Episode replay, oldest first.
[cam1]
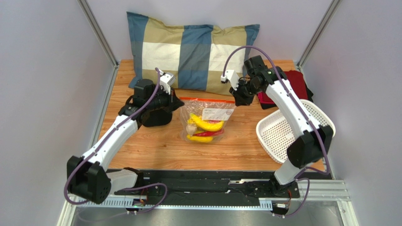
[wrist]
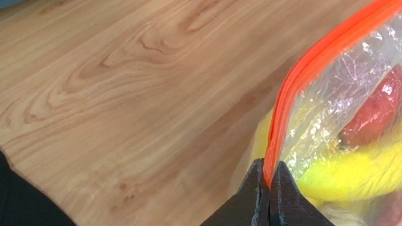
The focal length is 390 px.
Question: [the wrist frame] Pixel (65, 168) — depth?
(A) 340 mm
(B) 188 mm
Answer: (A) 340 mm

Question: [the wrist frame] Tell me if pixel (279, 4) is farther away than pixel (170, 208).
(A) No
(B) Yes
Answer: (B) Yes

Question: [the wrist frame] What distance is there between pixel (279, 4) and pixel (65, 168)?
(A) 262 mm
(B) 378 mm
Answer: (A) 262 mm

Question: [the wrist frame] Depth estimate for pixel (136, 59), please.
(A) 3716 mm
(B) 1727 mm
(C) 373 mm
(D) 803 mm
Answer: (C) 373 mm

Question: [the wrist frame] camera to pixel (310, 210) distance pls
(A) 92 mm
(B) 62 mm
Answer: (A) 92 mm

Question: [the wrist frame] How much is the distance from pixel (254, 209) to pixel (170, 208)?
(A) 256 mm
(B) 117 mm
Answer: (A) 256 mm

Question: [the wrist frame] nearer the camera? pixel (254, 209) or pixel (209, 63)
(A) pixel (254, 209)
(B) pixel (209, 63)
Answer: (A) pixel (254, 209)

